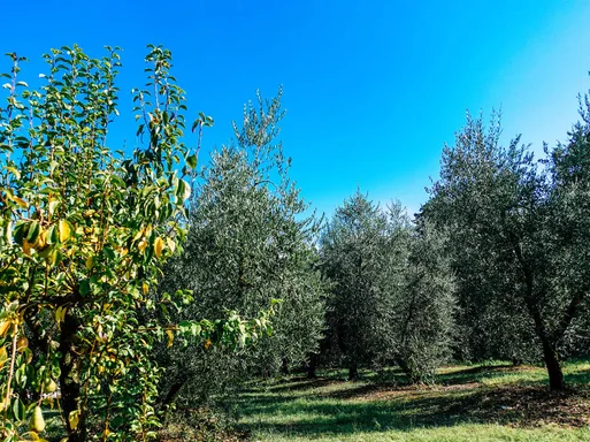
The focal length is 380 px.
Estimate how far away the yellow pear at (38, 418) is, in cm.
175.9
